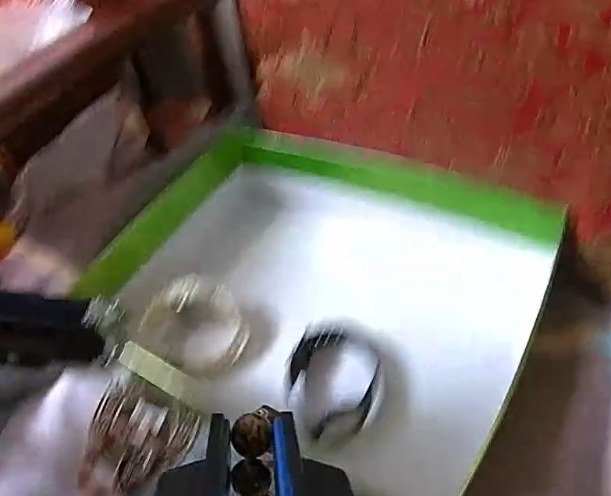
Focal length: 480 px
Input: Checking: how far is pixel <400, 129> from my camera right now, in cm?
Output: Roughly 29.6 centimeters from the viewpoint.
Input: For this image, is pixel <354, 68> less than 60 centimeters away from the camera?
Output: yes
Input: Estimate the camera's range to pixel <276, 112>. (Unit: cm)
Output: Pixel <276, 112> sits about 35.9 centimeters away.
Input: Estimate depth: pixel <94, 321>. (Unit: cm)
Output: 17.1 centimeters or so.
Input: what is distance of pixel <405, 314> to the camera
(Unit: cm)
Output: Its depth is about 31.7 centimeters.
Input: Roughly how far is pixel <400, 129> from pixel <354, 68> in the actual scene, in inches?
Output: Approximately 1.9 inches.
